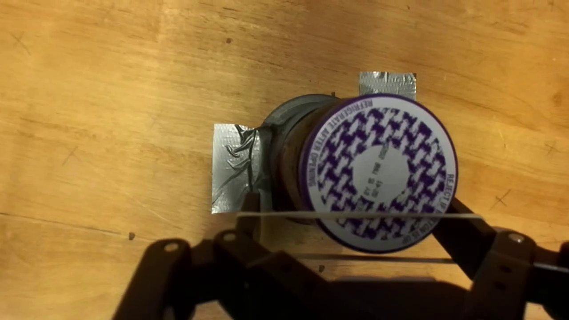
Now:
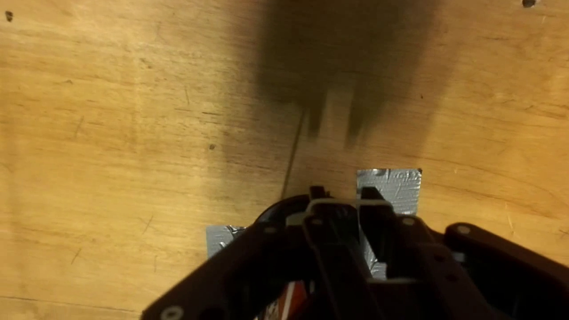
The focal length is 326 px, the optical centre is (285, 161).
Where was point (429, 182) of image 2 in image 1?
[423, 88]
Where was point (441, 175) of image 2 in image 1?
[432, 81]
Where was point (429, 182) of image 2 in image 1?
[424, 87]
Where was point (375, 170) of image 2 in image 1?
[375, 73]
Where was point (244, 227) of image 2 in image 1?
[252, 128]
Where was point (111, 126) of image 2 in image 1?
[139, 14]
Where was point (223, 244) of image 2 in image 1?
[229, 147]
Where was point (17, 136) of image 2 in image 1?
[46, 17]
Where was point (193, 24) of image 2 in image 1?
out of view
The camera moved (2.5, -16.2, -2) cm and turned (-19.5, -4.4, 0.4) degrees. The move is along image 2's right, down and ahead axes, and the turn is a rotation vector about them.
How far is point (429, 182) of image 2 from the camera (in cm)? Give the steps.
Same point in image 1: (423, 88)
Lens distortion: small
Without the rotation = (423, 88) rotated by (19.5, 4.4, -0.4) degrees = (477, -51)
Shift in y = -51 − 182 = -233 px
Pixels from centre = -51 − 161 = -212 px
Depth = (focal length × move down − pixels from centre × move ahead) / shift = (326 × (-16.2) − (-212) × (-2)) / (-233) = (-5281.2 − 424) / (-233) = -5705.2 / (-233) = 24.5 cm
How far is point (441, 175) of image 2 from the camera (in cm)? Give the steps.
Same point in image 1: (432, 81)
Lens distortion: small
Without the rotation = (432, 81) rotated by (19.5, 4.4, -0.4) degrees = (490, -62)
Shift in y = -62 − 175 = -237 px
Pixels from centre = -62 − 161 = -223 px
Depth = (focal length × move down − pixels from centre × move ahead) / shift = (326 × (-16.2) − (-223) × (-2)) / (-237) = (-5281.2 − 446) / (-237) = -5727.2 / (-237) = 24.2 cm
